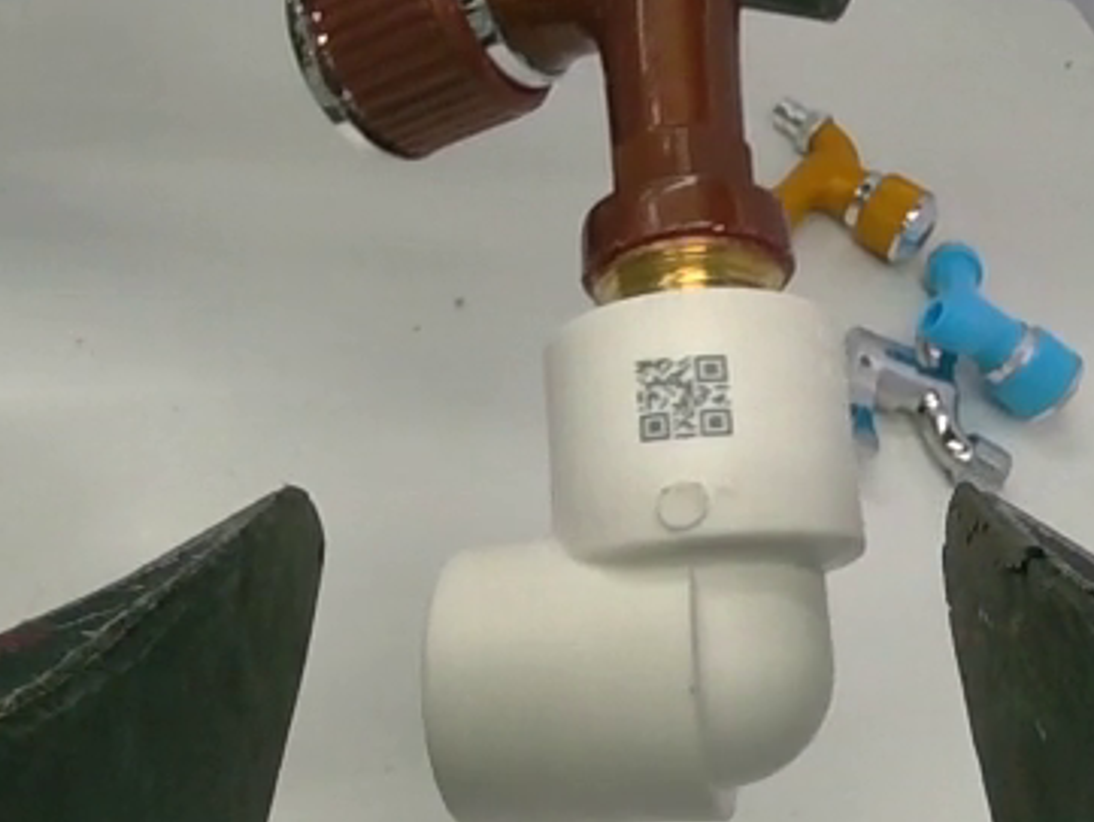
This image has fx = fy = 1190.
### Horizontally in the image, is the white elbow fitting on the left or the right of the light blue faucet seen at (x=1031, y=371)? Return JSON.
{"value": "left"}

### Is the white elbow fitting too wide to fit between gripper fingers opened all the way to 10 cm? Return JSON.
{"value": false}

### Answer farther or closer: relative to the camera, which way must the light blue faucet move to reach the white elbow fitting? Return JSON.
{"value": "closer"}

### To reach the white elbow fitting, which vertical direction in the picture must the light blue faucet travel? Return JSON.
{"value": "down"}

